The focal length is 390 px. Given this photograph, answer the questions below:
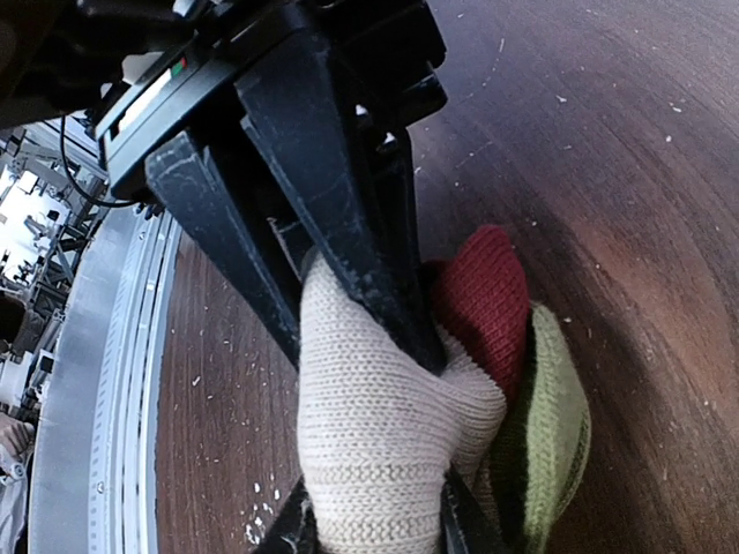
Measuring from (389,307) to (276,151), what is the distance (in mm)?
38

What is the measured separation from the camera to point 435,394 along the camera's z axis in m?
0.07

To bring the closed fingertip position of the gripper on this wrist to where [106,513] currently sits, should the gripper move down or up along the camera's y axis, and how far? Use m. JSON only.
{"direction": "down", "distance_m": 0.130}

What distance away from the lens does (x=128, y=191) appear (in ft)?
0.29

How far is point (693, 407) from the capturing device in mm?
70

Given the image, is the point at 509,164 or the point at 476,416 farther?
the point at 509,164

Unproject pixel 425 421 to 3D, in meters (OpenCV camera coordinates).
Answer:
(0.010, 0.028, 0.070)

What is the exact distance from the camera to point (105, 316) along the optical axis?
0.39 meters

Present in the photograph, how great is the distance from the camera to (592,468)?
3.16 inches

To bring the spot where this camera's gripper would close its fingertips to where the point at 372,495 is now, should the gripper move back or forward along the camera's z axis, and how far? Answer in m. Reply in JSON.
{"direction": "back", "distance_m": 0.032}

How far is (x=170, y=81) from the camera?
77 millimetres

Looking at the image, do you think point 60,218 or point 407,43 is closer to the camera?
point 407,43

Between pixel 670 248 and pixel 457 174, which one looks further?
pixel 457 174

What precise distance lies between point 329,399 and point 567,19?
201mm

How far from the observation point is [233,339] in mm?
199

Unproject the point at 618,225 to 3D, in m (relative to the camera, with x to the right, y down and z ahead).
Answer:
(0.074, -0.015, 0.103)

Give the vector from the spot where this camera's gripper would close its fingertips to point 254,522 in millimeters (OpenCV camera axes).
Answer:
(-52, 49, 44)

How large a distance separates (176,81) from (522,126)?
12.5cm

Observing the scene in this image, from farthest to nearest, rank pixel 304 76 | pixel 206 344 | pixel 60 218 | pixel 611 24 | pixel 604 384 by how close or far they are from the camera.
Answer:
pixel 60 218, pixel 206 344, pixel 611 24, pixel 604 384, pixel 304 76

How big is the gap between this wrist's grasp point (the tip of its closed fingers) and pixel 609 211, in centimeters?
10.4

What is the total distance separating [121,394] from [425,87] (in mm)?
317

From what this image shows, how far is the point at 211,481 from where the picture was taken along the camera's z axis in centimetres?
16.2

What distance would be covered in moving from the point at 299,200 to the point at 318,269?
1.8 centimetres

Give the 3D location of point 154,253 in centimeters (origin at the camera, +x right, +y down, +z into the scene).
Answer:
(-22.1, -2.1, 35.1)

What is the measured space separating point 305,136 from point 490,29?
0.18 metres

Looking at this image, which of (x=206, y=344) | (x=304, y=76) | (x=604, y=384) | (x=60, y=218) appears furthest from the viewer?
(x=60, y=218)

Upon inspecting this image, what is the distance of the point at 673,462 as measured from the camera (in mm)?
68
